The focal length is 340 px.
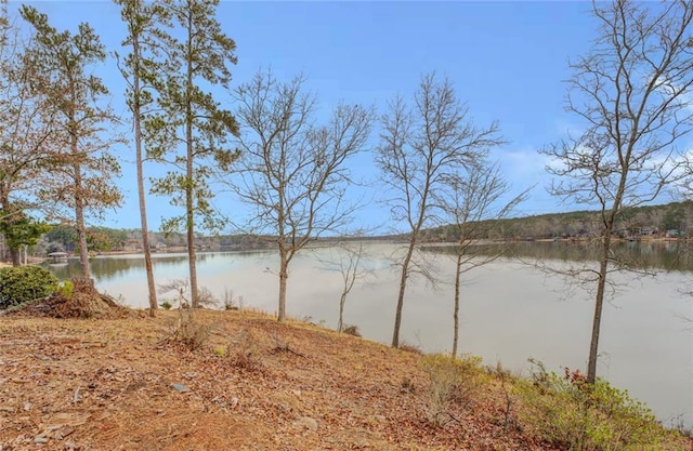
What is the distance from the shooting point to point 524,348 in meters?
11.7

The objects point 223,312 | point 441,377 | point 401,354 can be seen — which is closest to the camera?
point 441,377

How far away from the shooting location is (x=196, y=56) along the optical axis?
35.9ft

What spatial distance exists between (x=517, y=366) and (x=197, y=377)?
9.65 meters

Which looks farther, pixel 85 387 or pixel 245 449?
pixel 85 387

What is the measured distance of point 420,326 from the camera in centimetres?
1495

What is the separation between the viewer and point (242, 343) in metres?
5.80

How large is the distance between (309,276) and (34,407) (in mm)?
26756

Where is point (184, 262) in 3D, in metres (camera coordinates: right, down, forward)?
(-18.35, 4.17, 38.28)

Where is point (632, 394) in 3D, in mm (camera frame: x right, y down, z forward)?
(7613, 4490, 8977)

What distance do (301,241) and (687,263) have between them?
35.7 feet

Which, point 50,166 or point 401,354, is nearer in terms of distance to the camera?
point 50,166

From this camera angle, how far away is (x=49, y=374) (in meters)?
3.81

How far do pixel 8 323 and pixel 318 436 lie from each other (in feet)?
20.5

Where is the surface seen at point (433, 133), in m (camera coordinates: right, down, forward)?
(2.87, -3.03, 11.12)

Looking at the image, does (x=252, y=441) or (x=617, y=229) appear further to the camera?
(x=617, y=229)

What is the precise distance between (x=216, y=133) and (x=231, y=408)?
9839 mm

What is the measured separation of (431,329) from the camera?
14406 millimetres

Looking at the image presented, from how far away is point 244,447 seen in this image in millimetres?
2924

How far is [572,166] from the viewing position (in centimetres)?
802

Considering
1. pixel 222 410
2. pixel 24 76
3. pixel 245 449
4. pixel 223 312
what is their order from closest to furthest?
pixel 245 449 < pixel 222 410 < pixel 24 76 < pixel 223 312

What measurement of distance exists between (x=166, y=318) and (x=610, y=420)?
9.07m

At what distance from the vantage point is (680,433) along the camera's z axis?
6.70 m
